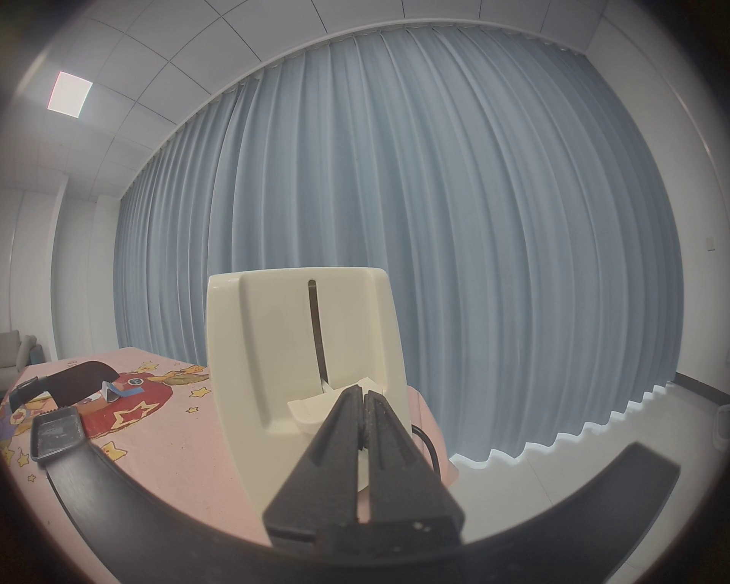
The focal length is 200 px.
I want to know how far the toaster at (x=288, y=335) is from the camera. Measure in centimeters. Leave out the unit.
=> 10.0
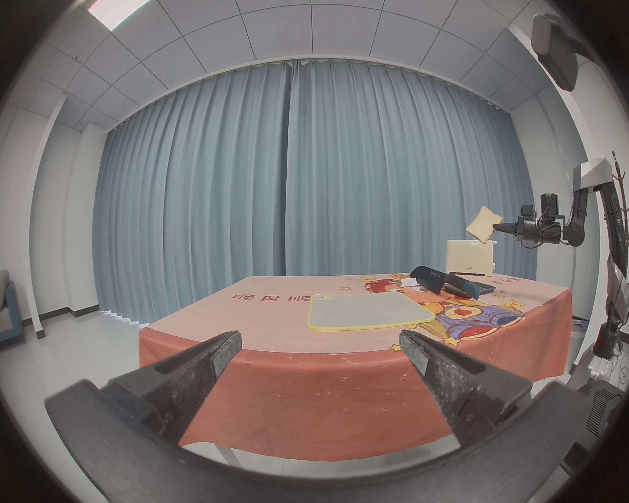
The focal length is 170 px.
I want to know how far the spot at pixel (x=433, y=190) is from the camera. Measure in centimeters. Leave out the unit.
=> 119.0
